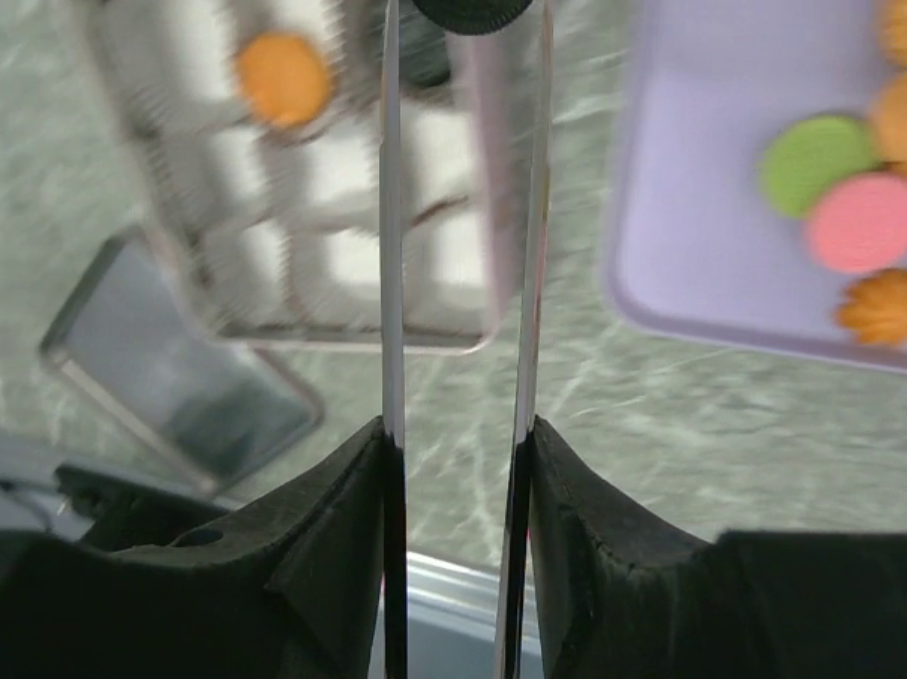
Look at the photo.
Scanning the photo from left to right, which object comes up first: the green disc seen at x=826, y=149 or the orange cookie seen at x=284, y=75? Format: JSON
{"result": "the orange cookie"}
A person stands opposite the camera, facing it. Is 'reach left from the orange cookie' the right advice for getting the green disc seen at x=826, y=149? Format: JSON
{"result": "yes"}
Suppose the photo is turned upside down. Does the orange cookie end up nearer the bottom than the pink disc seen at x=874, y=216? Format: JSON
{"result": "yes"}
